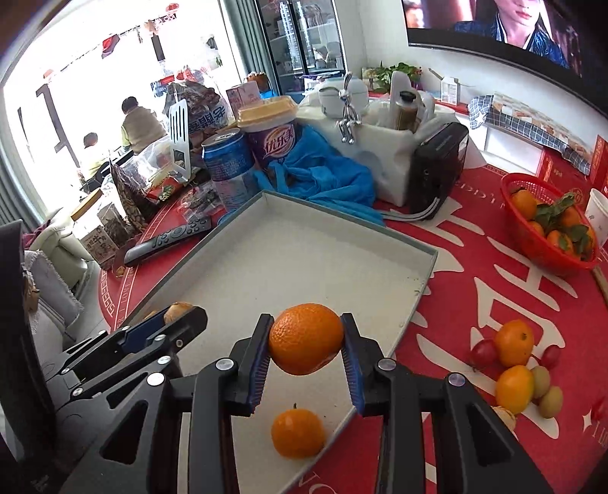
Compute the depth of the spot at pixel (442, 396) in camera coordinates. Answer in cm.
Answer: The spot at pixel (442, 396) sits about 6 cm away.
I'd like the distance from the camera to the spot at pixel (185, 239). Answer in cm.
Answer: I'd estimate 29 cm.
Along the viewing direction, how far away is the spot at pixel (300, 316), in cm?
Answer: Approximately 10 cm.
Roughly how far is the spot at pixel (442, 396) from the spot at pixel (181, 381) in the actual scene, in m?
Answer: The distance is about 0.09 m.
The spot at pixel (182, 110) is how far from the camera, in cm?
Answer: 26 cm, roughly.
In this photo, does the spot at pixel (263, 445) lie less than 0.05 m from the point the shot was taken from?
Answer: no
